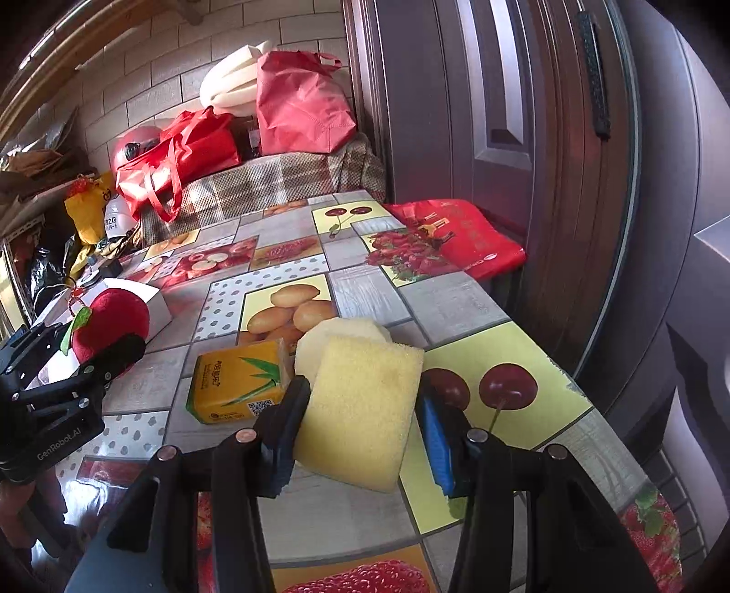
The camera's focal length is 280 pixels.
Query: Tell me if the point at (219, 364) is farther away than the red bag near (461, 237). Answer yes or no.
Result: No.
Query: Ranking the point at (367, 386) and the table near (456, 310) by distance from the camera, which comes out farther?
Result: The table near (456, 310).
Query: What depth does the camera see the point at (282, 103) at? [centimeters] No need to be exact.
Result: 56 cm.
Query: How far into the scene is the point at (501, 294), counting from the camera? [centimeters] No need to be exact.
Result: 60 cm.
